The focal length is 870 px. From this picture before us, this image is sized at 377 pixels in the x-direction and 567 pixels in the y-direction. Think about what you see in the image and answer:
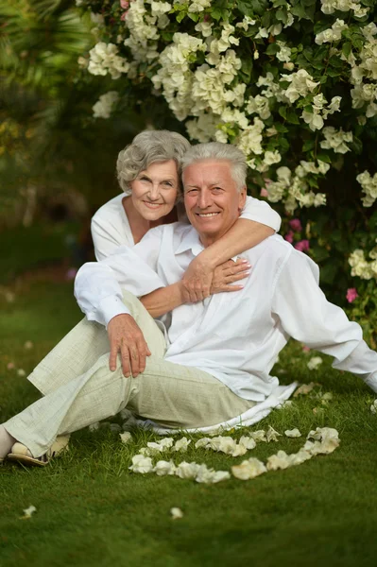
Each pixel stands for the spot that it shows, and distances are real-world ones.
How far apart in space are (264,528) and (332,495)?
359mm

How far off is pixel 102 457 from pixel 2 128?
5369mm

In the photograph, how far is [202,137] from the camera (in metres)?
5.12

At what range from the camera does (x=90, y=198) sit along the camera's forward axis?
10625 millimetres

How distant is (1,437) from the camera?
3684 millimetres

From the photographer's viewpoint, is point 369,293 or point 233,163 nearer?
point 233,163

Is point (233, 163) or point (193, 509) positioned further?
point (233, 163)

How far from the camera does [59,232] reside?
59.1ft

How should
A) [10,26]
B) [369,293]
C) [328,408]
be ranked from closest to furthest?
[328,408]
[369,293]
[10,26]

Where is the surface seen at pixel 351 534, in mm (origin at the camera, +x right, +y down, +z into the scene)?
(524, 805, 2795)

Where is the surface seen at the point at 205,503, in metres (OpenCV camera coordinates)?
(0.06, 0.80, 3.18)

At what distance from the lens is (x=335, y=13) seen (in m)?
4.59

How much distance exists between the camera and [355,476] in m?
3.34

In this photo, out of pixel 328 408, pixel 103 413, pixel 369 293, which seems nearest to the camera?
pixel 103 413

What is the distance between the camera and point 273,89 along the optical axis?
478 cm

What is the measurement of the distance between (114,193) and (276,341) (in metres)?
6.18

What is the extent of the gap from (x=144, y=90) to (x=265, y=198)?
1120 mm

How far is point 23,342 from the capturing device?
747 cm

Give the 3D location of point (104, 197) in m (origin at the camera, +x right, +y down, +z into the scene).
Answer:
(-1.00, -1.03, 10.39)

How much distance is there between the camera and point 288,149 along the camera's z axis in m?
5.17

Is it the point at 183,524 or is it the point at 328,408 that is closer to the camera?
the point at 183,524

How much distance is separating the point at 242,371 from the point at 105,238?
42.2 inches

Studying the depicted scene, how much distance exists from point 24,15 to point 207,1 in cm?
322
